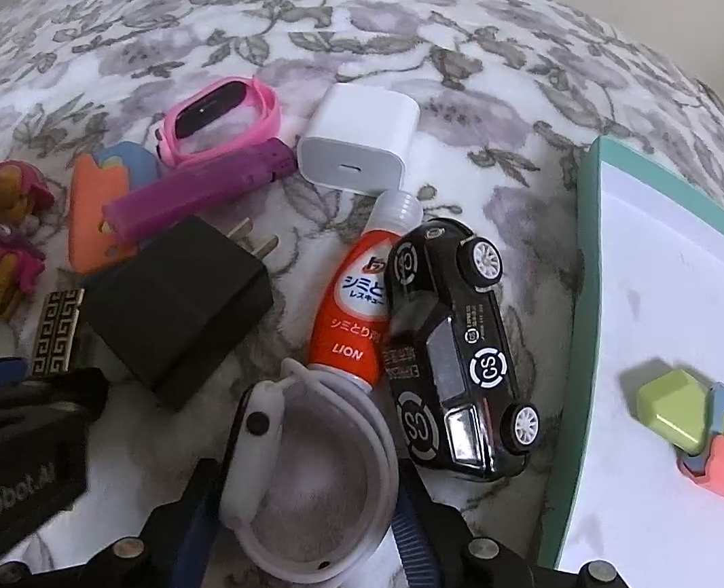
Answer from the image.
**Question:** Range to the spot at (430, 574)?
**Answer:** approximately 2.8 inches

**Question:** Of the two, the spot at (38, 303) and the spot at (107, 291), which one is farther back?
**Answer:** the spot at (38, 303)

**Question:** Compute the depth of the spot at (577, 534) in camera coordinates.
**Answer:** approximately 4.4 inches

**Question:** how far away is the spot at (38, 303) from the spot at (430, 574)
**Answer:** approximately 6.9 inches

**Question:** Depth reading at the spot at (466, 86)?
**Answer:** approximately 8.4 inches

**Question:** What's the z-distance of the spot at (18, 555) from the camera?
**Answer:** approximately 3.6 inches

